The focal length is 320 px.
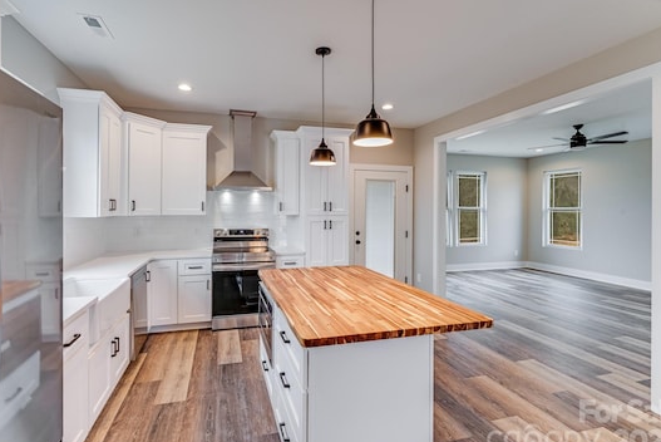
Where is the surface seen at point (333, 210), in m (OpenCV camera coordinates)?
(0.01, -0.16, 4.48)

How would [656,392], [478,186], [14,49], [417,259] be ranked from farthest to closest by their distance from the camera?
1. [478,186]
2. [417,259]
3. [656,392]
4. [14,49]

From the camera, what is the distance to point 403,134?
5.35 metres

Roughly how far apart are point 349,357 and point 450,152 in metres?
6.85

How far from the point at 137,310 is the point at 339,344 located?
2.52 m

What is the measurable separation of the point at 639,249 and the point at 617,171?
1.50 metres

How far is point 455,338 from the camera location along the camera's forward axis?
384 cm

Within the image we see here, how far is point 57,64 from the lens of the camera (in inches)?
104

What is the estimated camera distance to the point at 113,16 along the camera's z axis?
2.09 meters

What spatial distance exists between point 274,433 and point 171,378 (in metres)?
1.17

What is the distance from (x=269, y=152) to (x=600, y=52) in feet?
12.0

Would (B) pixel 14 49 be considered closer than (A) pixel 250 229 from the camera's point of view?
Yes

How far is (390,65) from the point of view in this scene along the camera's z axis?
3020mm

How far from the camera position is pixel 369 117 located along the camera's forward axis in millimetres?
2231

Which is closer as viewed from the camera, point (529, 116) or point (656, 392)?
point (656, 392)

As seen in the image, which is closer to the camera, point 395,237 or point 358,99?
point 358,99

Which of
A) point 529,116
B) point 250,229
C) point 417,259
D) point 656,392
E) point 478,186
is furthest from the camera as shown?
point 478,186

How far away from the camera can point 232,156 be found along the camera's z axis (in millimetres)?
4356

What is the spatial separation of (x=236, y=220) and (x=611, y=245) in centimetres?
718

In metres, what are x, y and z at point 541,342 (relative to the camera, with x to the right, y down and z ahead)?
(2.29, 1.32, 3.81)

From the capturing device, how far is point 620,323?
14.7ft

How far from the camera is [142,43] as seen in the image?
2.46 m

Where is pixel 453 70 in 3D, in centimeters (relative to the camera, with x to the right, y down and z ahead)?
(118, -147, 318)
